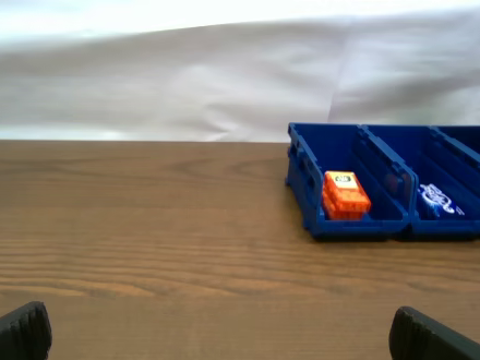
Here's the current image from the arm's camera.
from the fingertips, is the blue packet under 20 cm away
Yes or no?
No.
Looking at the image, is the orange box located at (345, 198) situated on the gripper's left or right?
Should be right.
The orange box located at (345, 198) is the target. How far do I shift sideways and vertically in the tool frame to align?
Shift 12.7 cm right and 9.9 cm down.
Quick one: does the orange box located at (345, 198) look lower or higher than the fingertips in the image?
In the image, the orange box located at (345, 198) appears higher than the fingertips.
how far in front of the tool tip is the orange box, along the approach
28.4 cm or so.
